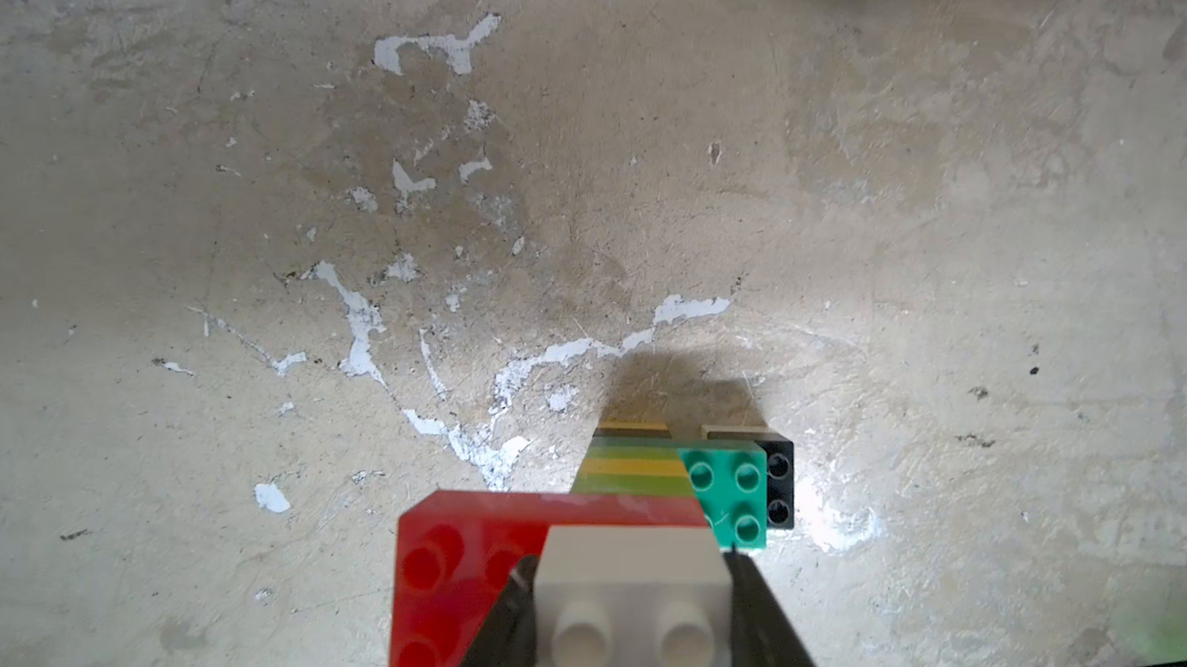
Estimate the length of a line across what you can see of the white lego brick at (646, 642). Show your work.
Real span: about 2.8 cm
Opposite edges: (537, 641), (729, 643)
Apparent span = sqrt((729 - 537)^2 + (643 - 641)^2) = 192 px
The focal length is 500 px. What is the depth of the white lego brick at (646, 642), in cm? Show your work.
Depth = focal length * real span / apparent span = 500 * 2.8 / 192 = 7.3 cm
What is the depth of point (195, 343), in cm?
23.4
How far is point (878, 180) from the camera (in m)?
0.24
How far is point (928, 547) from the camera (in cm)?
23.8
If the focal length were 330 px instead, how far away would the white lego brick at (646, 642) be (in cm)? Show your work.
Depth = focal length * real span / apparent span = 330 * 2.8 / 192 = 4.8 cm
